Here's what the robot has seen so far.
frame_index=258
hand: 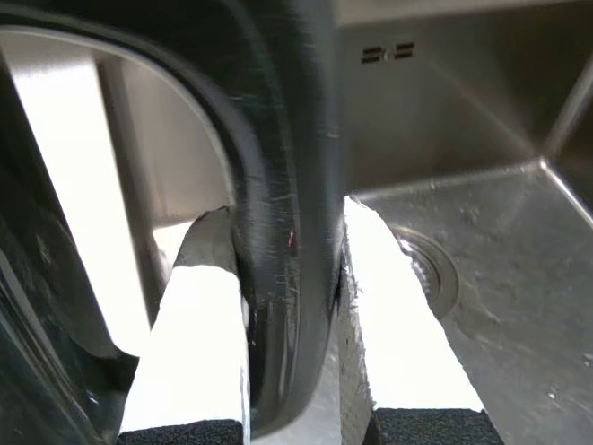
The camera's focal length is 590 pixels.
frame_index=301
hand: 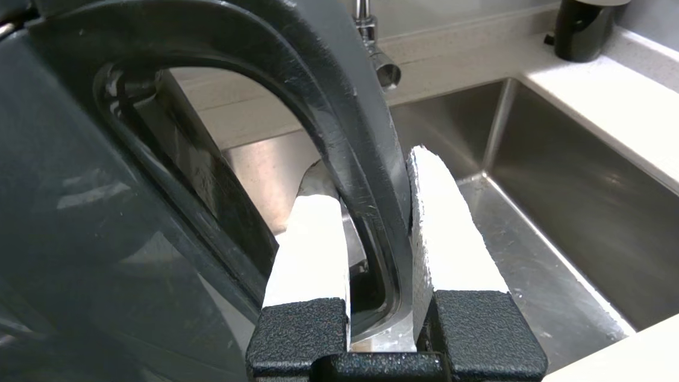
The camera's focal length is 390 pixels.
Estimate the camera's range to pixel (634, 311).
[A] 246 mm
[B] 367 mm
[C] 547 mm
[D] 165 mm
C
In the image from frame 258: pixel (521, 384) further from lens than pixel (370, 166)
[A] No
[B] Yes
A
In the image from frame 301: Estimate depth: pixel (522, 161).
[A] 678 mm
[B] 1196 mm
A
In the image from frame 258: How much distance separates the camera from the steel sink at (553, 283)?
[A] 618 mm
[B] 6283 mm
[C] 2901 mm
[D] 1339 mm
A
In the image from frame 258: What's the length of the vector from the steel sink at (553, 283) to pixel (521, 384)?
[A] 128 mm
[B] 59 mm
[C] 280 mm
A
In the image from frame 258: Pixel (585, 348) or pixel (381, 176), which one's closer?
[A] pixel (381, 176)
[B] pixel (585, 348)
B
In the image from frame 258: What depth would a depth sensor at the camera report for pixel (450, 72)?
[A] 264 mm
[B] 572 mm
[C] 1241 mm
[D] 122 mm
B
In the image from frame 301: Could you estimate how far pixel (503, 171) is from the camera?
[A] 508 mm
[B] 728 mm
B
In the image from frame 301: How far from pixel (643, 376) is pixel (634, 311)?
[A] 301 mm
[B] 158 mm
A
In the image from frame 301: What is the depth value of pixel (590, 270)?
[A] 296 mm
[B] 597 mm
B
